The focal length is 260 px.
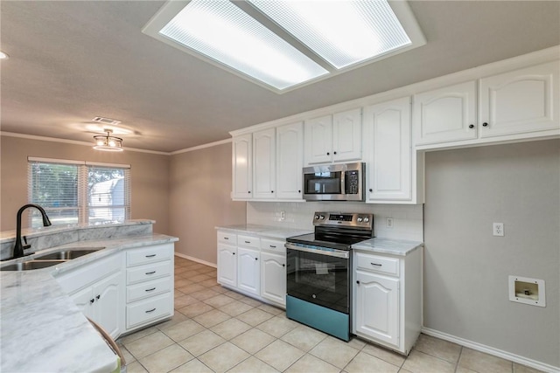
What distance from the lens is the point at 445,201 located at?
8.26ft

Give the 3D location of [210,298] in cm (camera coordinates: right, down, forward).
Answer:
(-93, 149, 351)

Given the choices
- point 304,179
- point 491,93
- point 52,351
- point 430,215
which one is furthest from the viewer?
point 304,179

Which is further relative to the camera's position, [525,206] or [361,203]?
[361,203]

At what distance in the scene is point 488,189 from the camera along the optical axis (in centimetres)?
231

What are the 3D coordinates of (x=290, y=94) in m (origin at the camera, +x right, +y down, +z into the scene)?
(0.10, -0.90, 2.59)

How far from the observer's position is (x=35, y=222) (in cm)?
428

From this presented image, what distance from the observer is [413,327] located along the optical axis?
238 centimetres

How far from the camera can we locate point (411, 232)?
8.74ft

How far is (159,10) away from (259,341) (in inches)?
105

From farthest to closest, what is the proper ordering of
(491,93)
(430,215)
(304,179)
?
(304,179) > (430,215) > (491,93)

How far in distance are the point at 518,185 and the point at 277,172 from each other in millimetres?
2412

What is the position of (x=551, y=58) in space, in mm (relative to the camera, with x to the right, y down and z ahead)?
(1853, -877, 1800)

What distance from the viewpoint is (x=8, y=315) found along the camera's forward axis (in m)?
0.97

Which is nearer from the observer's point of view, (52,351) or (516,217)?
(52,351)

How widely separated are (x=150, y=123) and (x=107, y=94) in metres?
1.04

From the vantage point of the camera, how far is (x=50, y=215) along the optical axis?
176 inches

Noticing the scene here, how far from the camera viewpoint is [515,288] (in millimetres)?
2191

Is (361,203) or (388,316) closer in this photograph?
(388,316)

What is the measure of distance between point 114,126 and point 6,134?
6.13 feet

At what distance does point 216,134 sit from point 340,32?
300 cm

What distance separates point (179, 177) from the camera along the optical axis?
585 centimetres

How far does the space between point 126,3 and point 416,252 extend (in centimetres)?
281
